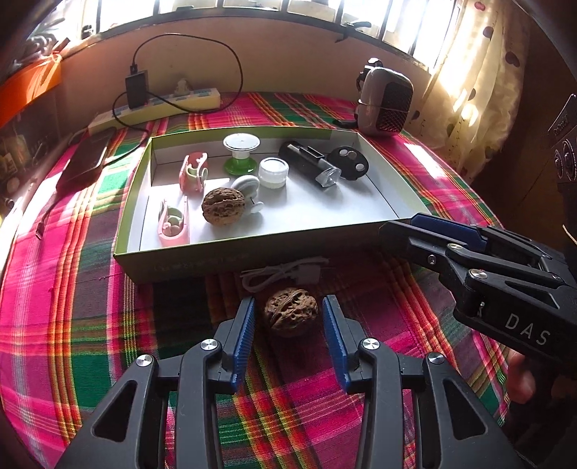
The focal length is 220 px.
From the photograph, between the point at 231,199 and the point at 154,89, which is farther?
the point at 154,89

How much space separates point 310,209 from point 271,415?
16.0cm

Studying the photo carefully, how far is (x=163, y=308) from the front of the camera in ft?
0.393

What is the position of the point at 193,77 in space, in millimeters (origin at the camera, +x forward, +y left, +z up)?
(344, 203, 362)

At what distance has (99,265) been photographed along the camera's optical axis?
0.410 feet

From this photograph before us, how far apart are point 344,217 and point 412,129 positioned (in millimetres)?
714

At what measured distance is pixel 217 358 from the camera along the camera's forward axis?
0.236 ft

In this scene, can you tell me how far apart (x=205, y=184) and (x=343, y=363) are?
0.179m

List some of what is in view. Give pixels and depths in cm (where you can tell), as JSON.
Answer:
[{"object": "white cable", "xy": [309, 274]}, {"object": "loose walnut", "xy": [290, 316], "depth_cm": 10.9}, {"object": "box", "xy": [252, 252], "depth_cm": 13.0}]

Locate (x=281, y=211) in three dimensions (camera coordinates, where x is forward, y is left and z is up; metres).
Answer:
(0.185, 0.005, 0.029)

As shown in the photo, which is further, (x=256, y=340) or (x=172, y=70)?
(x=172, y=70)

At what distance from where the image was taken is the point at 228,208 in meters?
0.148

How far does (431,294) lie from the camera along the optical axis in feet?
0.522

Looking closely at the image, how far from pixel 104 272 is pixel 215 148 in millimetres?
161

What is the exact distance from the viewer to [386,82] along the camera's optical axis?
258 millimetres

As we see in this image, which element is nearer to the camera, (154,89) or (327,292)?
(327,292)

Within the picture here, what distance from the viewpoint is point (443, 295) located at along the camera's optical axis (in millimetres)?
160

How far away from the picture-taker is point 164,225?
0.443 feet
